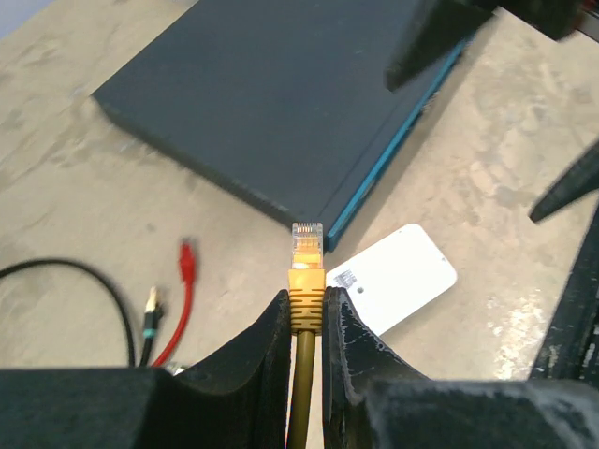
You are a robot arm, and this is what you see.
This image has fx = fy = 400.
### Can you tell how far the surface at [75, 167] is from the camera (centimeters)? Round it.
44 centimeters

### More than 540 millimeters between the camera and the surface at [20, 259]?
no

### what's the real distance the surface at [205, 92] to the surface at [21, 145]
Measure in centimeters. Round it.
21 centimeters

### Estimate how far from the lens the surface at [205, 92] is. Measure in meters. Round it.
0.42 meters

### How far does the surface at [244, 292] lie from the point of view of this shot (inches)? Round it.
15 inches

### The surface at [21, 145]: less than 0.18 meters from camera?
no

